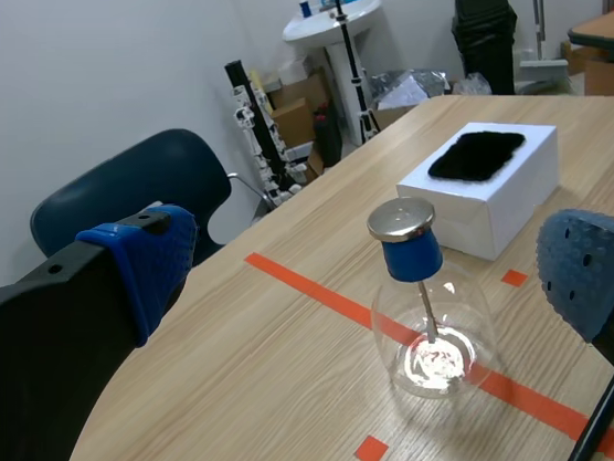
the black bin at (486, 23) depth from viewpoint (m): 2.1
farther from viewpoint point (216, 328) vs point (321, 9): point (321, 9)
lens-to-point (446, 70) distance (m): 2.5
